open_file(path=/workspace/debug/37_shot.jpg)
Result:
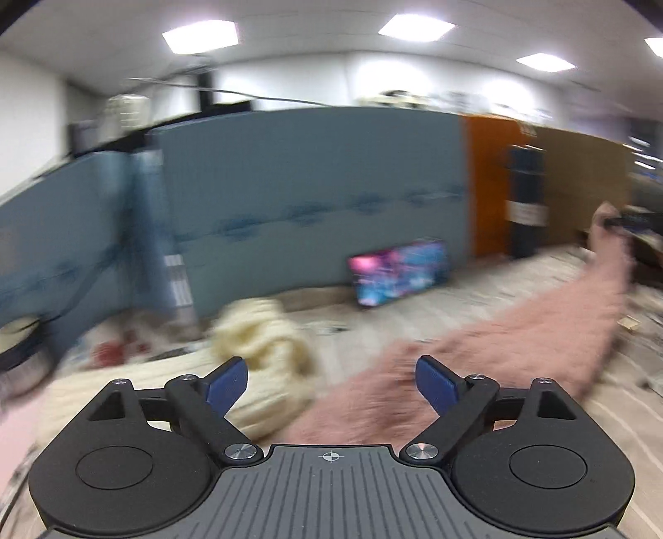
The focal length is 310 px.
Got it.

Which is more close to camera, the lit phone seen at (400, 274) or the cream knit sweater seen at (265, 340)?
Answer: cream knit sweater
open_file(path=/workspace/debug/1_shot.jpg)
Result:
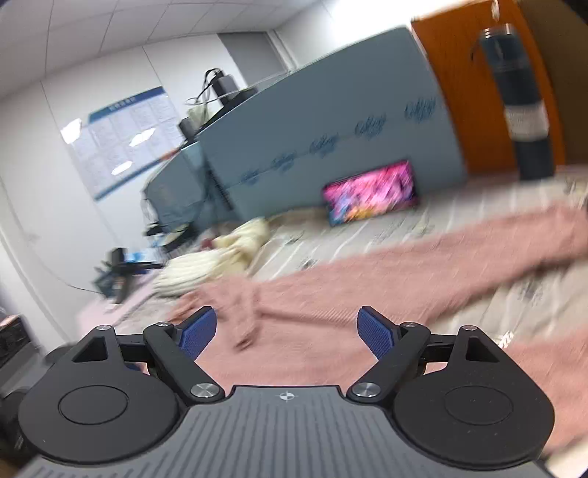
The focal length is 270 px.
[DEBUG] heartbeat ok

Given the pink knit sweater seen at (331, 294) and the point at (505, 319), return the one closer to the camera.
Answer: point at (505, 319)
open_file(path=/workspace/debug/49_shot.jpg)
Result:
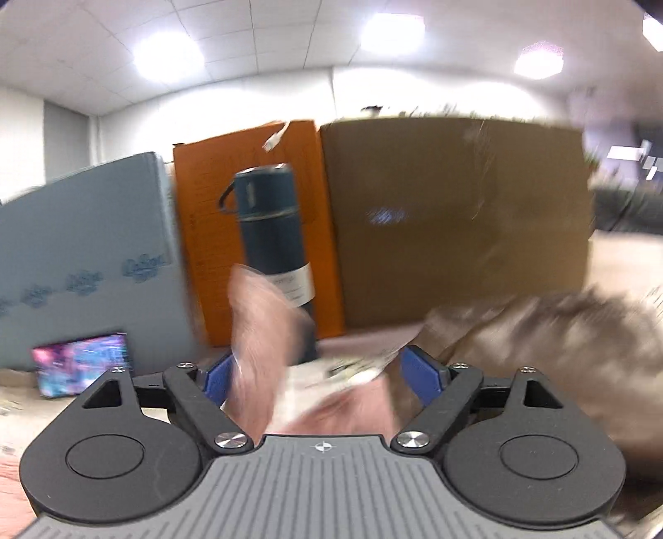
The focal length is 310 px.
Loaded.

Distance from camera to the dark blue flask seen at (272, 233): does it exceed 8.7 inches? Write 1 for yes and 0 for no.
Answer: 1
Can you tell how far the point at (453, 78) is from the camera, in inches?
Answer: 137.3
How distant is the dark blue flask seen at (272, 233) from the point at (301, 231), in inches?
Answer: 1.2
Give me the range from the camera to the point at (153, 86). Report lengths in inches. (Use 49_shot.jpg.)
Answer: 110.6
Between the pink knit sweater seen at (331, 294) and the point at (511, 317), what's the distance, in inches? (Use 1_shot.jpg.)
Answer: 7.3
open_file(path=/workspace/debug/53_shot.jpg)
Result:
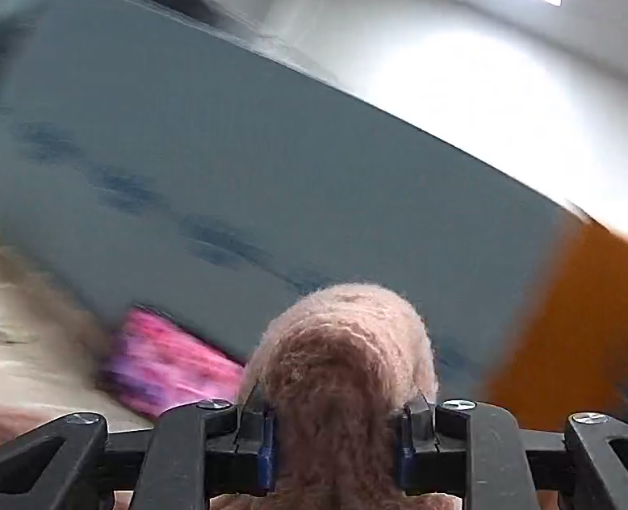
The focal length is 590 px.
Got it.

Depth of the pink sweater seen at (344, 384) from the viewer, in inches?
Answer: 4.0
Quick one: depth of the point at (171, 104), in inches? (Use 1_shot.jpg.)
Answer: 92.0
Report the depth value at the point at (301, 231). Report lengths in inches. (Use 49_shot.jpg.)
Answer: 12.1
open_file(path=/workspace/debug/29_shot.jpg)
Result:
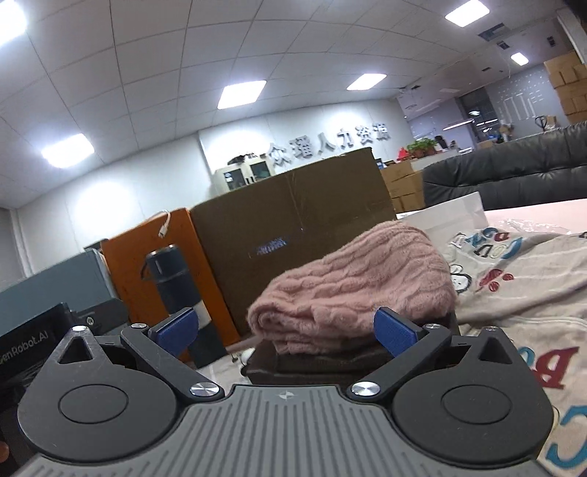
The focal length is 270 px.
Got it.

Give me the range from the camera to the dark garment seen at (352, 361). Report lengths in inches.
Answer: 9.5
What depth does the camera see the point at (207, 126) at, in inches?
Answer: 150.5
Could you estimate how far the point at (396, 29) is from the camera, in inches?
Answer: 95.2
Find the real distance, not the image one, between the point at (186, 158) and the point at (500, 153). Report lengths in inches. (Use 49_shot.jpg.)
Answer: 16.2
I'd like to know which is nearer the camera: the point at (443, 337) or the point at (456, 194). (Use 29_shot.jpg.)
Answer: point at (443, 337)
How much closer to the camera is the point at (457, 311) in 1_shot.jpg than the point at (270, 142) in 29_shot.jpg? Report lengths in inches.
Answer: 158.1
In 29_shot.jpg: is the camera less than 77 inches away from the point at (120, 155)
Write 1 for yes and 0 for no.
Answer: 0
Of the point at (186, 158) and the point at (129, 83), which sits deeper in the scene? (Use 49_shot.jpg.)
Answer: point at (129, 83)
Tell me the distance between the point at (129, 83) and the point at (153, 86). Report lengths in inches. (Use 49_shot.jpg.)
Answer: 14.6
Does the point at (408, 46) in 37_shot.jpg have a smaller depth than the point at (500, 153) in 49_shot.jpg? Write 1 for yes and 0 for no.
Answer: 0
